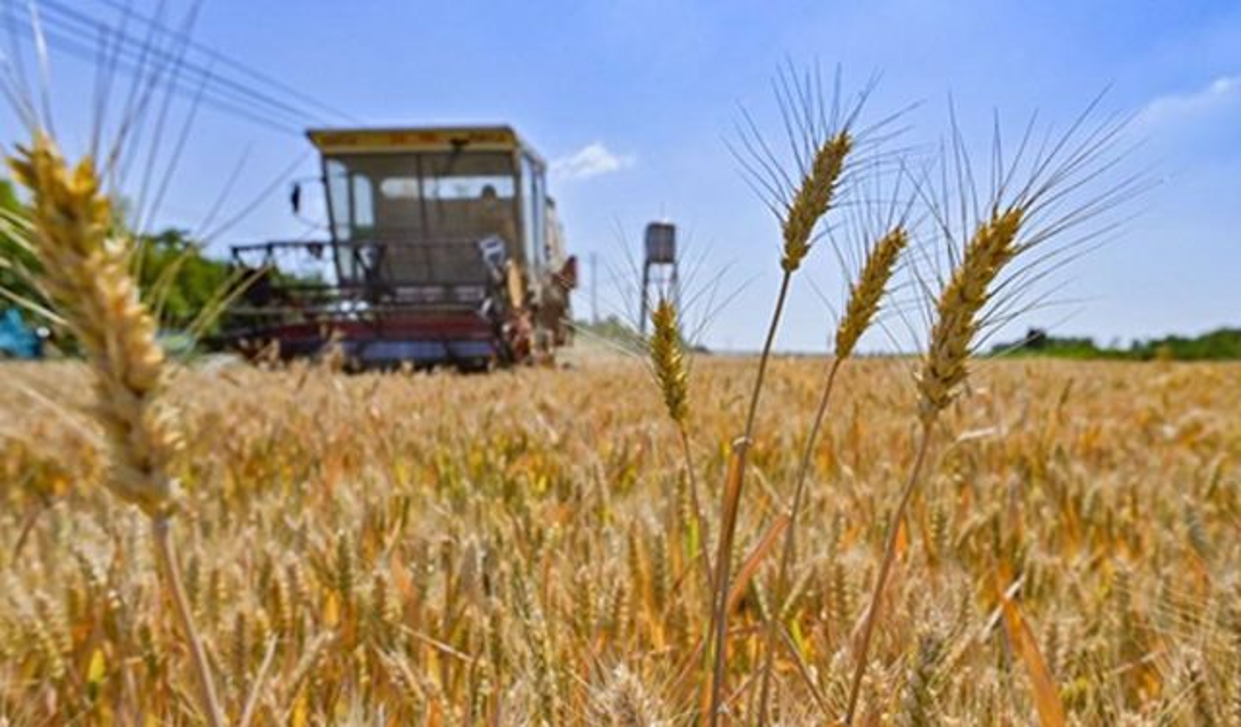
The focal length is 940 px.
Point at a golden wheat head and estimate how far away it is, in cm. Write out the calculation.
Position in the image: (103, 318)
Opposite edges: (45, 136), (165, 512)
Size in the image = √((165 − 45)² + (512 − 136)²) = 395 px
Physical size ≈ 8.5 cm
Distance from the camera = focal length × physical size ÷ size in the image = 940 × 8.5 ÷ 395 = 20.2 cm
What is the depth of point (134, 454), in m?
0.202
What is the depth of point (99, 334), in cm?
20.2
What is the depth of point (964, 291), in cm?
22.6
